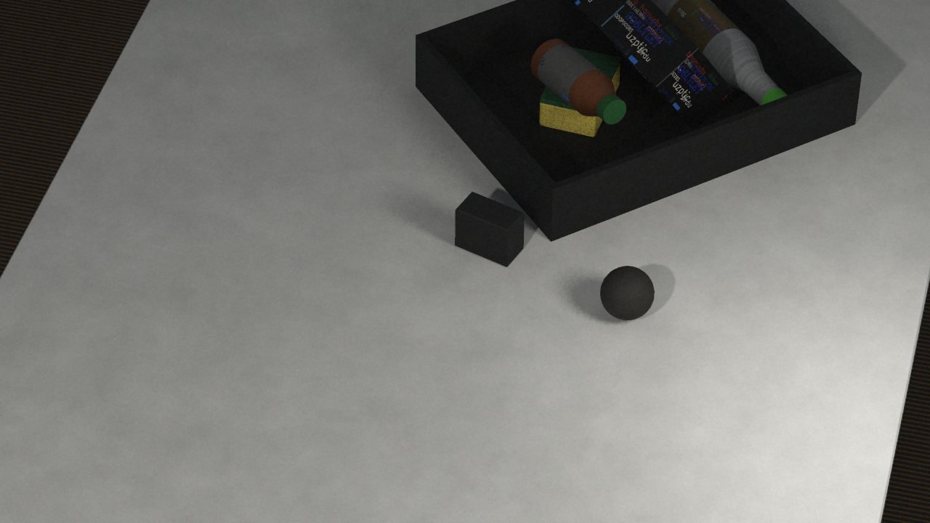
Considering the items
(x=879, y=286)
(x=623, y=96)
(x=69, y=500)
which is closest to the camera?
(x=69, y=500)

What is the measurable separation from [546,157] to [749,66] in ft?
0.840

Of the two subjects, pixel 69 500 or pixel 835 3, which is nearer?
pixel 69 500

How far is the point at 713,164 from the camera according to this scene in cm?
322.1

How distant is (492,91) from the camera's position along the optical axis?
334.0 centimetres

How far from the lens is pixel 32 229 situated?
10.395 feet

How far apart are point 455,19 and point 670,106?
0.984 ft

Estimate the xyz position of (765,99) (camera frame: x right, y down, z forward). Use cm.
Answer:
(33.5, -18.1, 327.5)

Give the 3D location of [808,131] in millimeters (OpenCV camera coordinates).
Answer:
(383, -145, 3272)

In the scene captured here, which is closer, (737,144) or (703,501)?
(703,501)

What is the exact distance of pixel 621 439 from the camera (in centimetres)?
294.6

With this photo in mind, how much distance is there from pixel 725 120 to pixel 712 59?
0.148 m

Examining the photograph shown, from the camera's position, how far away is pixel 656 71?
3.227 m

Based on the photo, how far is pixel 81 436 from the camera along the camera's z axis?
2.944m

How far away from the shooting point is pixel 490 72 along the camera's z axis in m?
3.365

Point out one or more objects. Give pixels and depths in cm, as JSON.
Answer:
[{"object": "block", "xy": [489, 229], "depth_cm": 310.7}, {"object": "bottle", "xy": [723, 46], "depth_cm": 331.4}]

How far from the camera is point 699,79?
127.83 inches

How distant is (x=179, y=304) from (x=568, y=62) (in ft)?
1.678
